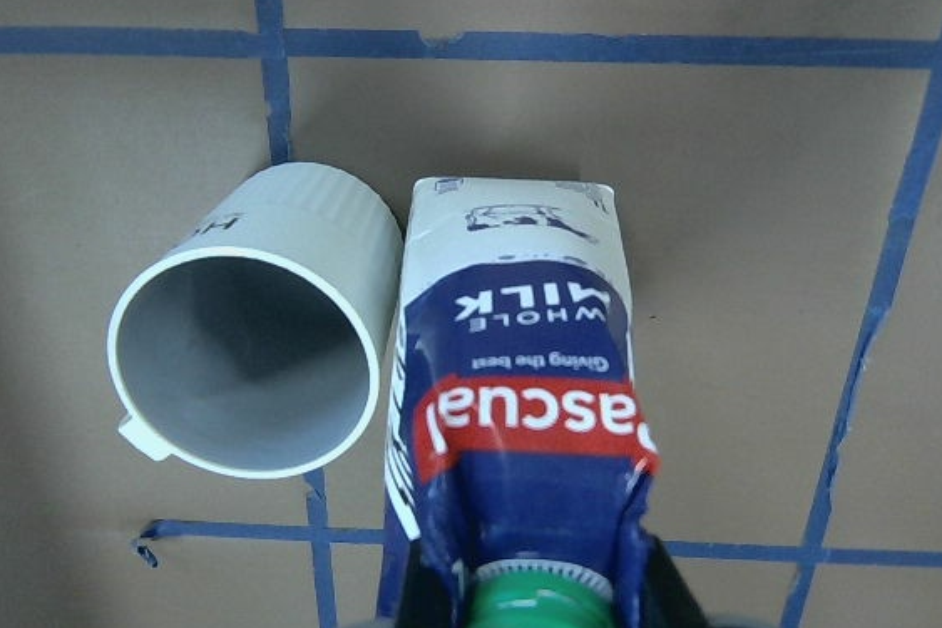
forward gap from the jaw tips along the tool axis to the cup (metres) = 0.157
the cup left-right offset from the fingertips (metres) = 0.106 to the left
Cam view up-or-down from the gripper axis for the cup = up
